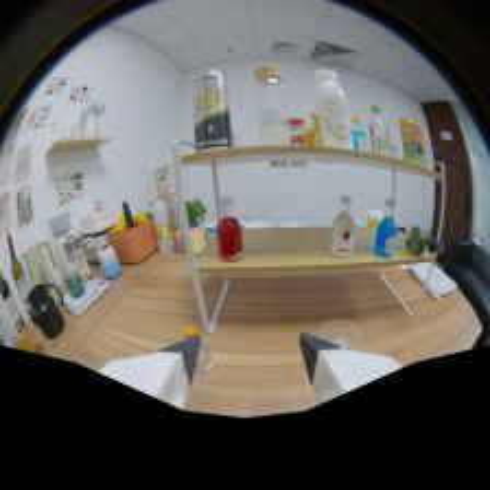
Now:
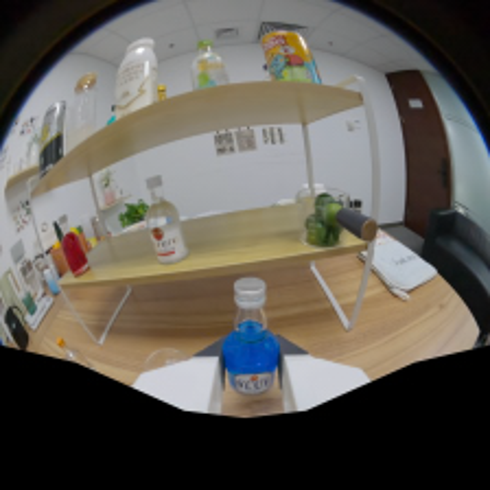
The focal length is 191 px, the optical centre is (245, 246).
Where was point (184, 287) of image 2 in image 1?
[287, 283]
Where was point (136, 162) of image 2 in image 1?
hidden
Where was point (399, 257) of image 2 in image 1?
[434, 274]
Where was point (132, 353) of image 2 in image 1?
[258, 338]
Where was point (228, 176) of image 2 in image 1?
[278, 188]
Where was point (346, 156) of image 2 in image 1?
[385, 182]
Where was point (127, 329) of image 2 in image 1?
[242, 317]
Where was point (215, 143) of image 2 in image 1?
hidden
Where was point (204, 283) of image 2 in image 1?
[303, 281]
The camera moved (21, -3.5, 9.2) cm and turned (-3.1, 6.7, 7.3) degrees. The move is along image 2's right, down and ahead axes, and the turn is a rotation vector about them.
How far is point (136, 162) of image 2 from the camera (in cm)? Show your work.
In image 1: hidden, so can't triangulate
Depth by eye ≈ 172.4 cm
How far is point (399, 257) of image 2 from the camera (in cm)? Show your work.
In image 1: (434, 274)
Lens distortion: too large to triangulate
Depth by eye ≈ 36.6 cm
